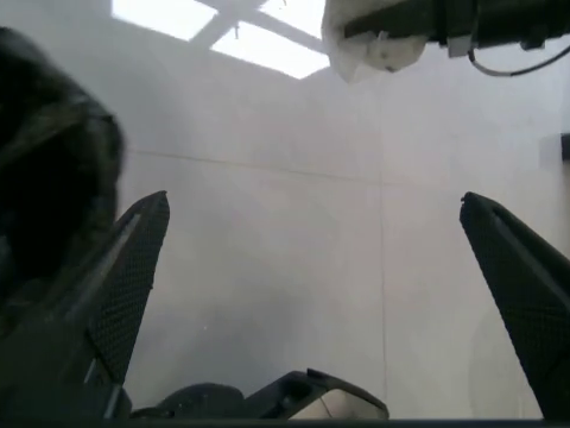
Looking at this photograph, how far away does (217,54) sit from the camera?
0.655m

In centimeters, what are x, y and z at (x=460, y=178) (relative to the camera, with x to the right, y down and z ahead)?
(45.0, -9.0, 99.1)

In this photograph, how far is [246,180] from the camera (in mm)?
654

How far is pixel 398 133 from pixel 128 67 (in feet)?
1.901

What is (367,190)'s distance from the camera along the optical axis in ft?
2.642

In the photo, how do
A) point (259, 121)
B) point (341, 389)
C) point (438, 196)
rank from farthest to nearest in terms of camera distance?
point (438, 196)
point (259, 121)
point (341, 389)

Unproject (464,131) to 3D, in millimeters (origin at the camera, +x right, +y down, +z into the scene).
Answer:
(481, -221, 1030)

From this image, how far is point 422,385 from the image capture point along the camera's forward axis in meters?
0.832

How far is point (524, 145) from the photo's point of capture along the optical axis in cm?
120.3

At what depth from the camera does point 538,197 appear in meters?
1.211

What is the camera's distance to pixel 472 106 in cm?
106.5

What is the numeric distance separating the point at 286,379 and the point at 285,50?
22.62 inches

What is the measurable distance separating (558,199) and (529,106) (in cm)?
32.7

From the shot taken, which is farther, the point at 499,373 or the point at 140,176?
the point at 499,373

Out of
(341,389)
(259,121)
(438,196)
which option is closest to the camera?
(341,389)

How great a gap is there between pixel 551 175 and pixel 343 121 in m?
0.913

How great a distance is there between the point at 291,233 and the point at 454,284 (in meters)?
0.480

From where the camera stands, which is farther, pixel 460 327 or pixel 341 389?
pixel 460 327

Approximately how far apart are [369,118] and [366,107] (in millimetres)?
24

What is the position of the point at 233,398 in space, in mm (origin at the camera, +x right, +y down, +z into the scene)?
(-65, 232, 483)

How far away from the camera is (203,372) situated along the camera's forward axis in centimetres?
57.5

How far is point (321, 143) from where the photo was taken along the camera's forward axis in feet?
2.466
